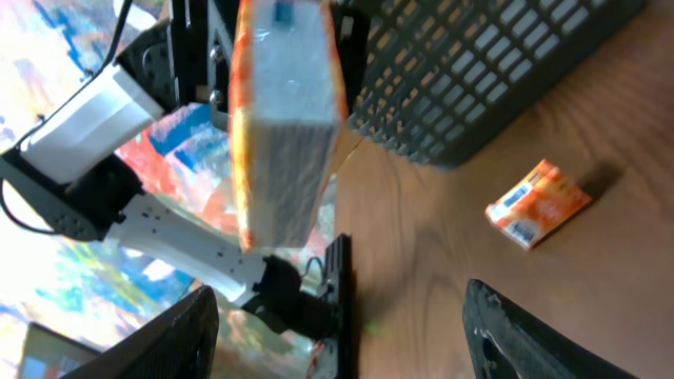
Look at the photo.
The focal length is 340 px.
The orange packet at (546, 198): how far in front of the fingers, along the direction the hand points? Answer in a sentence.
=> Only counting the approach direction, the orange packet at (546, 198) is forward of the fingertip plane by 20.7 cm.
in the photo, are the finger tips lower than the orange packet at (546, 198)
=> Yes.
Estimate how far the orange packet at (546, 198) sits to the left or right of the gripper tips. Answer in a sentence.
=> Lining my fingers up with the orange packet at (546, 198) takes a sideways move of 19.2 cm right.
